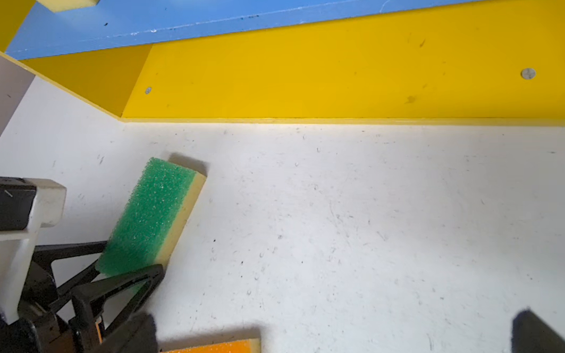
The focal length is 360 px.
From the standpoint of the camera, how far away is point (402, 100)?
29.0cm

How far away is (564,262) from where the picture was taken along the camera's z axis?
21.2 centimetres

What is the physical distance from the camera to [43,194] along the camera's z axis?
0.295 m

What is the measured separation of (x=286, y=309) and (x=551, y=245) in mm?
196

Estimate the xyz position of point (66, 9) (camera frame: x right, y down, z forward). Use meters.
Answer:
(-0.196, -0.146, 0.346)

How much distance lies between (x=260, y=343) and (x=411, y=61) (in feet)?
0.818

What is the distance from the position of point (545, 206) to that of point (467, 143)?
0.066m

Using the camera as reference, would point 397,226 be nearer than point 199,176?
Yes

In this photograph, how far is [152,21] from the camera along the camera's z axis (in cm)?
26.8

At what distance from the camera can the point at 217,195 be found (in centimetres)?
37.7

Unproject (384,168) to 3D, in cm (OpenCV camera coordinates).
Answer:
(8.6, -0.7, 29.3)

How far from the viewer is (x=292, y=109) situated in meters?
0.349

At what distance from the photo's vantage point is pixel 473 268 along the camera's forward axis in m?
0.239

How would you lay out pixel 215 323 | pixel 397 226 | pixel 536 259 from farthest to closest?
pixel 215 323 → pixel 397 226 → pixel 536 259

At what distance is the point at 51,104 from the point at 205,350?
48.7cm

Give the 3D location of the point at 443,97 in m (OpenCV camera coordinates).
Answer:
(0.131, -0.060, 0.272)

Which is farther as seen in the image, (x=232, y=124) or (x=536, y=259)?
(x=232, y=124)

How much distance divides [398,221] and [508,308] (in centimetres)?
8.8

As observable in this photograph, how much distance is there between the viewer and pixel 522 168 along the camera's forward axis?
238 mm

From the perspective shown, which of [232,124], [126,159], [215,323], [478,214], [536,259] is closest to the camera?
[536,259]

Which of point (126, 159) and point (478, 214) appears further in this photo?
point (126, 159)

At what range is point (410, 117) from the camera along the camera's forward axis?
0.925 ft

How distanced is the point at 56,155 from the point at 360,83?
0.450 metres
